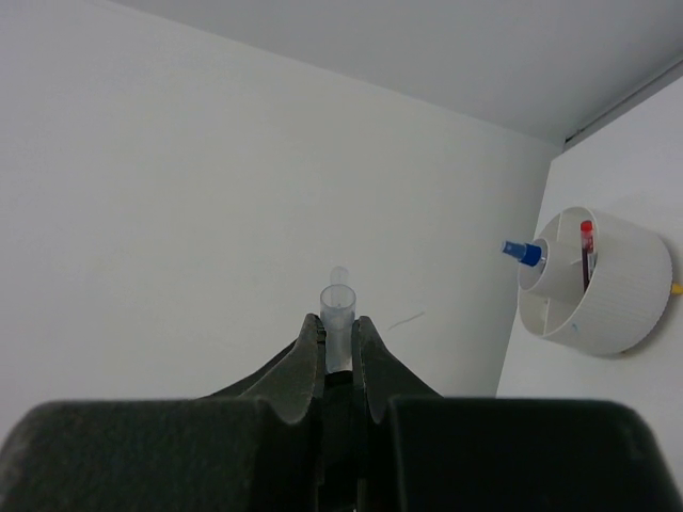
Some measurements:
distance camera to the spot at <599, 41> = 55.8 centimetres
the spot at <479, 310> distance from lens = 79.7 centimetres
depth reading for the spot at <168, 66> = 80.6 centimetres
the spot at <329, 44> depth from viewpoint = 76.4 centimetres
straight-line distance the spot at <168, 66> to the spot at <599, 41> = 73.3 centimetres
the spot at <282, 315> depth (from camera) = 76.9 centimetres
